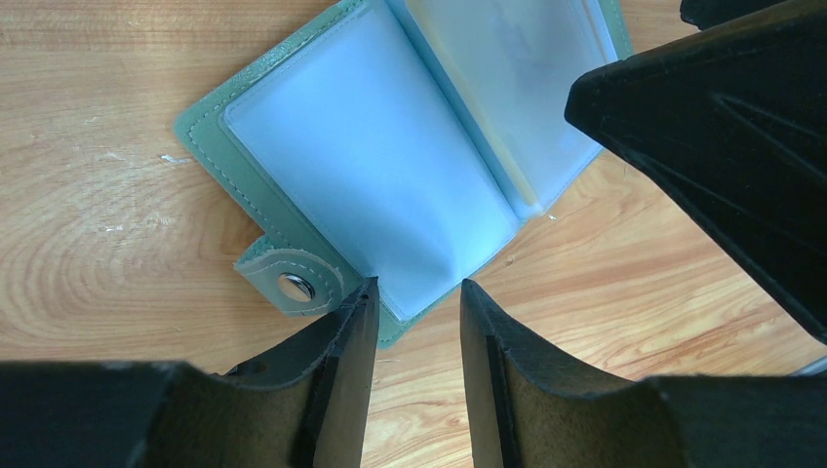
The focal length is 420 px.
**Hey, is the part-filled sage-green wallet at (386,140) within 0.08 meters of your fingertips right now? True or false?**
True

